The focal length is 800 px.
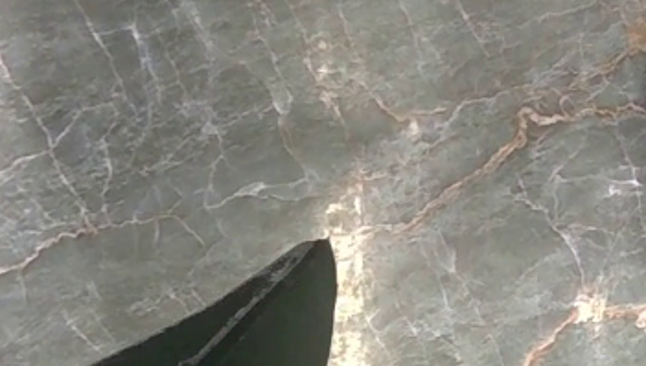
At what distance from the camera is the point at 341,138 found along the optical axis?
20.6cm

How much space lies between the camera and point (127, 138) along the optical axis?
0.193 meters

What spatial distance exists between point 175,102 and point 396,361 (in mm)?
91

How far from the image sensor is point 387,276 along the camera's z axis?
21.7cm

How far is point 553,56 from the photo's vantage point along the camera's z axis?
21.8 centimetres

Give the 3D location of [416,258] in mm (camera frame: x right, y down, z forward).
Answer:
(26, 21, 219)

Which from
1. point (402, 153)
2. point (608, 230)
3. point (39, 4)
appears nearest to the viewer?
point (39, 4)

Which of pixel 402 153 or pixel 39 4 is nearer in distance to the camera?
pixel 39 4

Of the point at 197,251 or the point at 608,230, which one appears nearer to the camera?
the point at 197,251

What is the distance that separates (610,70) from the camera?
0.736 feet

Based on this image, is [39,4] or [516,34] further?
[516,34]

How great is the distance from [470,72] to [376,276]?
0.198 ft

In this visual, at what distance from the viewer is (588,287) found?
0.238 metres

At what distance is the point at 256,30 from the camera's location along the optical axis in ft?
0.642

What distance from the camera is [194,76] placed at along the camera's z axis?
19.4 cm

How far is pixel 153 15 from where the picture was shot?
18.9cm

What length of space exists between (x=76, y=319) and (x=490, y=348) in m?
0.110

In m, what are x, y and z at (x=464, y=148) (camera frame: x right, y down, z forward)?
(0.039, -0.010, 0.217)

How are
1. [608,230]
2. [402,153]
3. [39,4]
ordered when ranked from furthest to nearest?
[608,230] > [402,153] > [39,4]

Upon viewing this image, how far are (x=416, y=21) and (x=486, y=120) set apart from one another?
0.034m

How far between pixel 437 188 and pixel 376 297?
33mm

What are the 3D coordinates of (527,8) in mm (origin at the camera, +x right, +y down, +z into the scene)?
(56, -48, 213)
